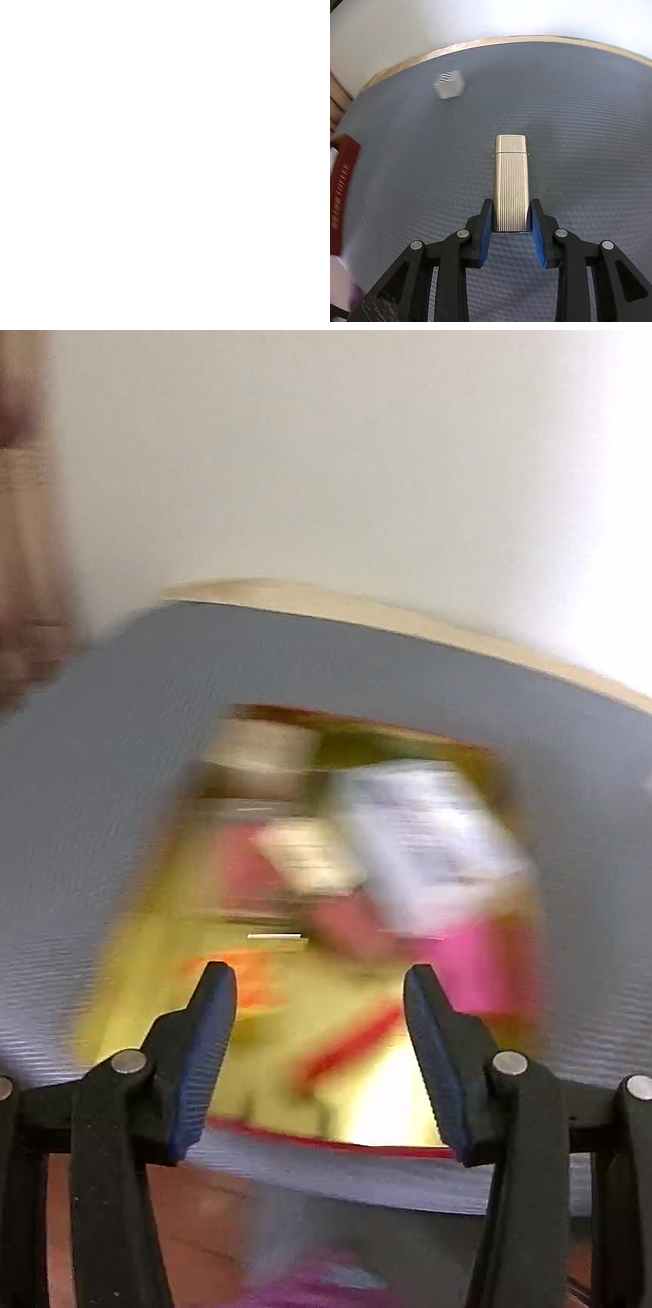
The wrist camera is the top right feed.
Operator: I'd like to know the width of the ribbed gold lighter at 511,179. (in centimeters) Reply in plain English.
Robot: The span of the ribbed gold lighter at 511,179 from edge to edge is 2.8 centimeters.
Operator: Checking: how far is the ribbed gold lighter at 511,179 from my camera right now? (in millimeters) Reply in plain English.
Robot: The ribbed gold lighter at 511,179 lies at roughly 127 millimeters from the camera.
